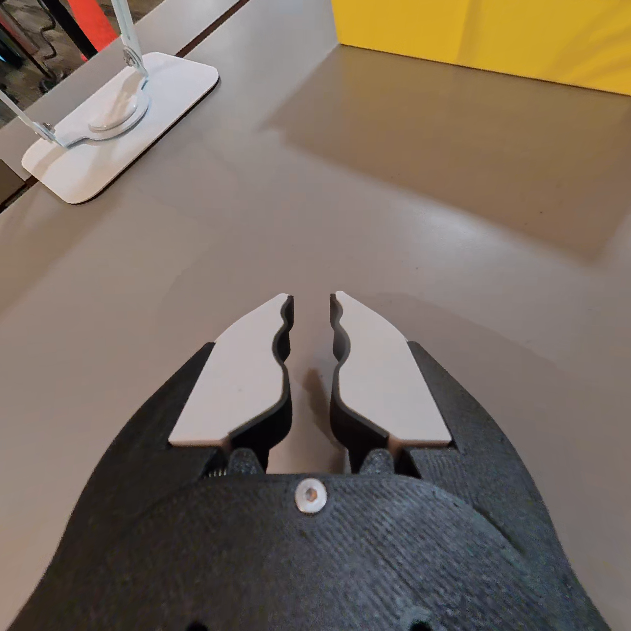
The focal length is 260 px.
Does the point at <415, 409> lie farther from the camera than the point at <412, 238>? no
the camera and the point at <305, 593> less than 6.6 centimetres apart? yes
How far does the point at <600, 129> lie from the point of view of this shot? 18.4 centimetres
